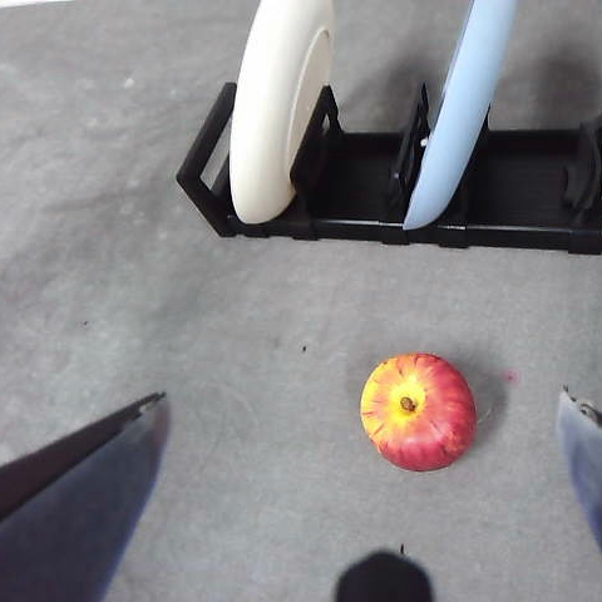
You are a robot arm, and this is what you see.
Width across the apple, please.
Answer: About 0.070 m across.
